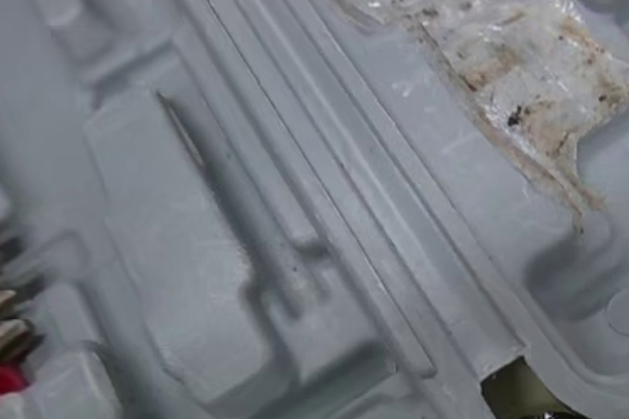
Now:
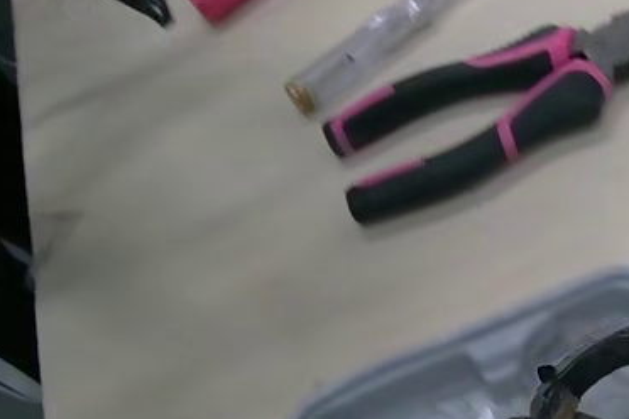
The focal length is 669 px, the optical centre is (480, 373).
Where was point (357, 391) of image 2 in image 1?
out of view
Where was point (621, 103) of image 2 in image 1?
out of view
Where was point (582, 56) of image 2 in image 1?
out of view
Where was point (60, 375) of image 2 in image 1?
out of view
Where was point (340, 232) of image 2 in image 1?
out of view
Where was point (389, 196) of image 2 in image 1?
out of view
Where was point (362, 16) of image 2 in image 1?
out of view
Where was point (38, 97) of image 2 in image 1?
out of view
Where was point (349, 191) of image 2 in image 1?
out of view
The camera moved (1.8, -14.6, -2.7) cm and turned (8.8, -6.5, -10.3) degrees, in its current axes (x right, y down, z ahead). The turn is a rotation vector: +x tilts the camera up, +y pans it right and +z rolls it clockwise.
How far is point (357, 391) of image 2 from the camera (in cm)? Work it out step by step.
Same point in image 1: out of view, so can't triangulate
Depth by eye: about 20.3 cm
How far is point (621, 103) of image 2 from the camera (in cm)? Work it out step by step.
Same point in image 1: out of view, so can't triangulate
Depth by eye: about 25.5 cm
